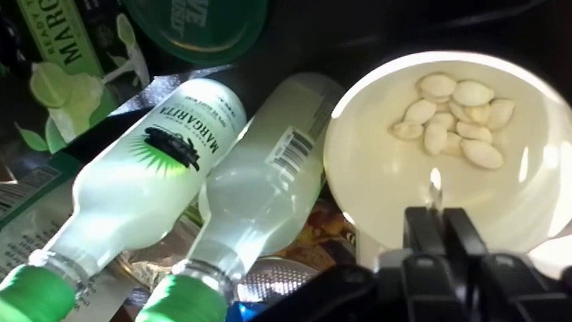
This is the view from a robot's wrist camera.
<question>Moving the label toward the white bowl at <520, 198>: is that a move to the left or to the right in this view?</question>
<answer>right</answer>
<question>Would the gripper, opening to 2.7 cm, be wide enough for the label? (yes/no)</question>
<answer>yes</answer>
